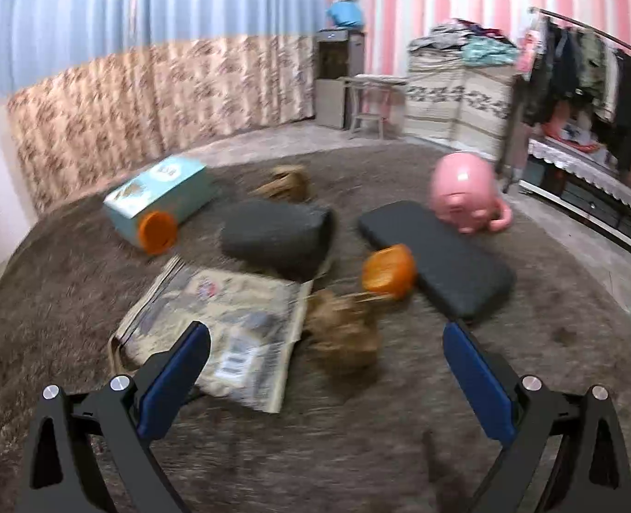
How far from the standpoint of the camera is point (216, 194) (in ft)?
1.071

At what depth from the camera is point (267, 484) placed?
110 mm

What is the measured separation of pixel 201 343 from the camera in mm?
98

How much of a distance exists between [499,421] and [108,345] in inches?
9.30

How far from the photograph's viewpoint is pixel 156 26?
1.328 m

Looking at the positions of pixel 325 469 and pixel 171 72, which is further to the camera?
pixel 171 72

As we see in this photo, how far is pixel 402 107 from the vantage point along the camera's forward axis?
7.086 ft

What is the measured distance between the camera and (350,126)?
251.9 cm

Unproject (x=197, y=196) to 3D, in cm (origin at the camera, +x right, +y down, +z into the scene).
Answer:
(-13.5, -6.7, 29.9)

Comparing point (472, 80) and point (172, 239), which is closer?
point (172, 239)

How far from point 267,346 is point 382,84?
8.279 feet

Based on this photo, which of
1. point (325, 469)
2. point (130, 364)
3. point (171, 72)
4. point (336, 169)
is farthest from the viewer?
point (171, 72)

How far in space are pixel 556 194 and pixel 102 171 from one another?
328.0cm

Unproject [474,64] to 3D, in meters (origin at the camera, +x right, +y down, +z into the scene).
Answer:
(1.006, -1.212, 1.297)

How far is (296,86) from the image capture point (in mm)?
2484

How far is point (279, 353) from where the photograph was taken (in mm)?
163

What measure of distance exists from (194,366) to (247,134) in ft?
8.796

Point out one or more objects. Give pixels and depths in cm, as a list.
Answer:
- brown crumpled paper wad (344, 334): 14.0 cm
- grey-brown shaggy rug (371, 468): 11.7 cm
- flat printed paper bag (228, 320): 17.5 cm
- black flat case (436, 260): 22.6 cm
